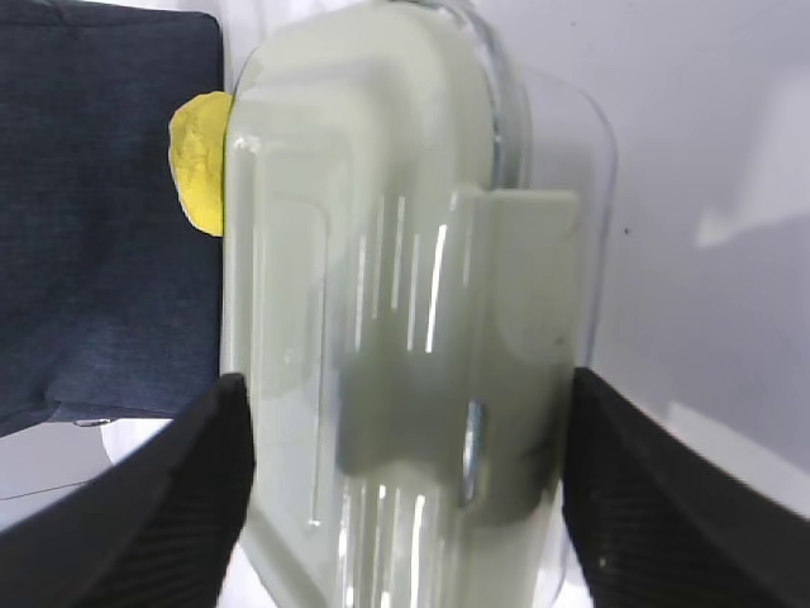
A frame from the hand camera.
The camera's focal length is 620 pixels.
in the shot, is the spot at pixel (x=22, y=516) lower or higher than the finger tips Lower.
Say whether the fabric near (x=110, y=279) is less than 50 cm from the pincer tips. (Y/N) Y.
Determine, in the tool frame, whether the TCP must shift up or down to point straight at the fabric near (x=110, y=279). Down.
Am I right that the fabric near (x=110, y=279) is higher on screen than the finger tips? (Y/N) Y.
